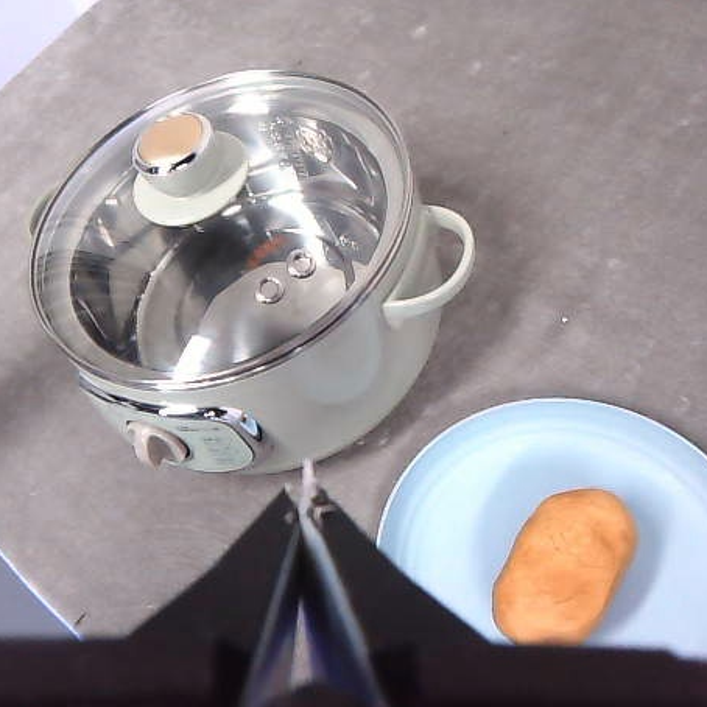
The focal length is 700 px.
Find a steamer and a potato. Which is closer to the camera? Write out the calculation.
Steamer: at (323, 372), depth ≈ 37.6 cm
Potato: at (564, 566), depth ≈ 34.1 cm
Comparison: 34.1 < 37.6
Closer to the camera: potato
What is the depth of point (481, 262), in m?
0.51
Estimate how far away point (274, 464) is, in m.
0.43
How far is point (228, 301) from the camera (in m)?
0.52
